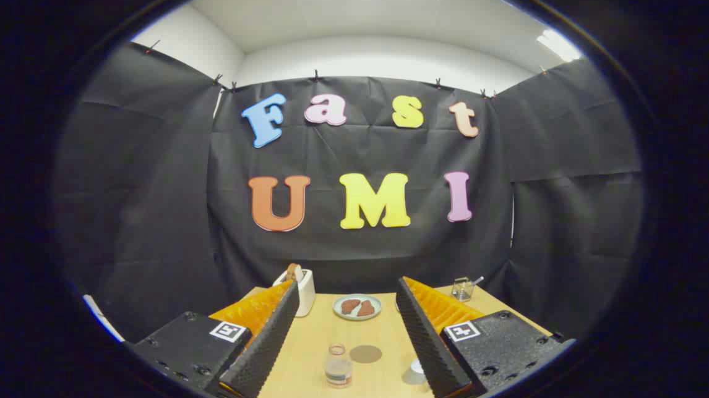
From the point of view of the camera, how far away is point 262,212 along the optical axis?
955mm

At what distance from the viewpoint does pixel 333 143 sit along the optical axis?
102.3cm

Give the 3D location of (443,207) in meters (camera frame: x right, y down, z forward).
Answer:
(0.475, 0.051, 1.011)

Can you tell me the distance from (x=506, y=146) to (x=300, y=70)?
149.5 centimetres

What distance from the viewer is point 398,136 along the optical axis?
1.051m

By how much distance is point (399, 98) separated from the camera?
3.519 ft

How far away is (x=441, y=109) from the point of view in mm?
1080

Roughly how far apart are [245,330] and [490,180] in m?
1.329

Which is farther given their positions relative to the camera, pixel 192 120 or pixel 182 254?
pixel 192 120

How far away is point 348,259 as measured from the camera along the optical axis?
3.132ft

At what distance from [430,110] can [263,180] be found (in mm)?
1079

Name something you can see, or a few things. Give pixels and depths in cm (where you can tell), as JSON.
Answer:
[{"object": "bottle", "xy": [338, 366]}, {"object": "toaster", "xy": [302, 291]}, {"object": "cup", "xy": [417, 366]}, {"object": "plate", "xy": [357, 306], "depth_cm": 73.5}, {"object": "coaster", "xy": [365, 353], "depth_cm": 42.5}, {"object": "table", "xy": [310, 377]}]

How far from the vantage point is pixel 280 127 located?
1.011 m

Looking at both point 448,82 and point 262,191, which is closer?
point 262,191

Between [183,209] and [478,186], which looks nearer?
[183,209]

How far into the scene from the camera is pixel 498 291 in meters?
0.972

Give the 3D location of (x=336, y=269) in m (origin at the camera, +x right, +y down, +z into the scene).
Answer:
(-0.088, 0.401, 0.943)

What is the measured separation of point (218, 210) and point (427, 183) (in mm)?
1130
